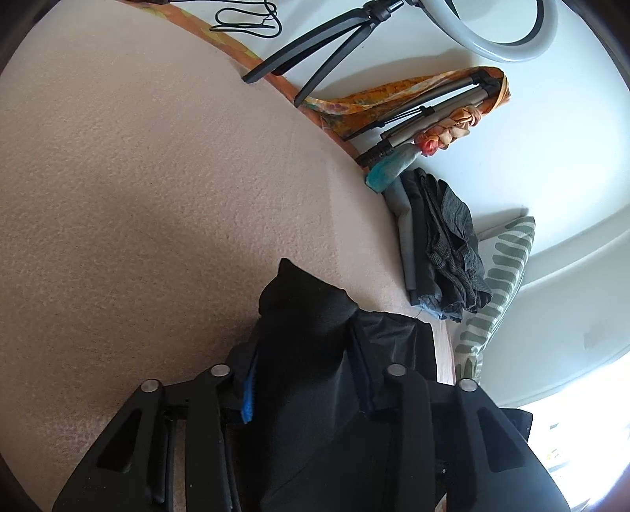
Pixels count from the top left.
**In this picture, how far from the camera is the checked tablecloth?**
I can't answer that: there isn't a checked tablecloth in the photo.

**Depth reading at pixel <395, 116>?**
Its depth is about 32.9 cm.

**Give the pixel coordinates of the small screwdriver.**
I don't see any small screwdriver in this image.

